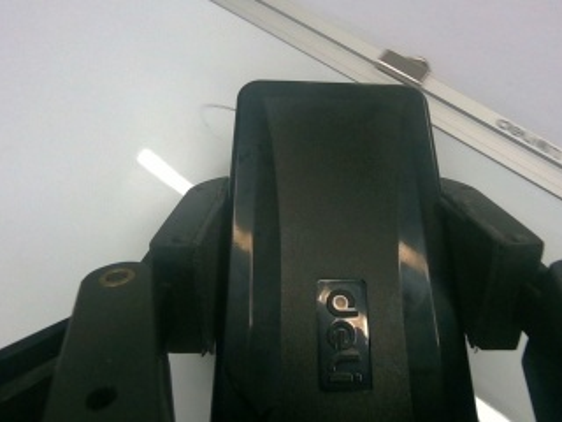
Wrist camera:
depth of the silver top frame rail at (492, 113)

Around 12.5 cm.

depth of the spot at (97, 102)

Around 13.2 cm.

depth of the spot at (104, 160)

Around 12.3 cm.

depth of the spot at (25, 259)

Around 11.1 cm.

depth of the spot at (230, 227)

Around 8.5 cm.

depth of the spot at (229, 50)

Around 14.1 cm.

